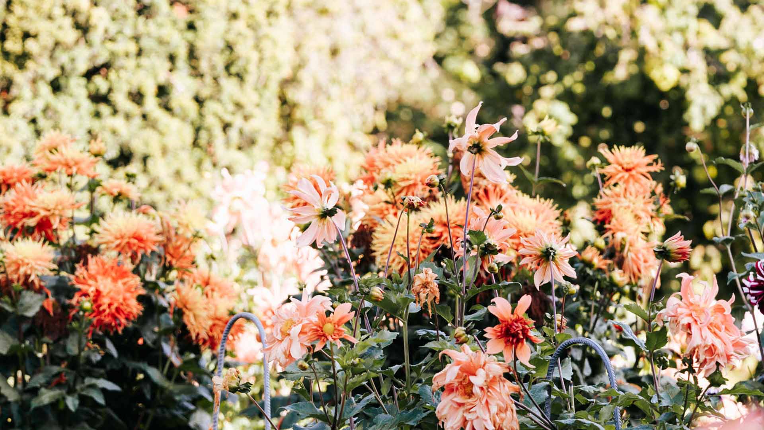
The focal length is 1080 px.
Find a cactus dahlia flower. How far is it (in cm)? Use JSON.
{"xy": [704, 327], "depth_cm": 156.0}
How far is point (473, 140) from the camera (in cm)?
167.5
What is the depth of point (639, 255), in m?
2.219
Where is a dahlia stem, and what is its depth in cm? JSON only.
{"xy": [464, 237], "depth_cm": 170.3}
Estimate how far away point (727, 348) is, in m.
1.562
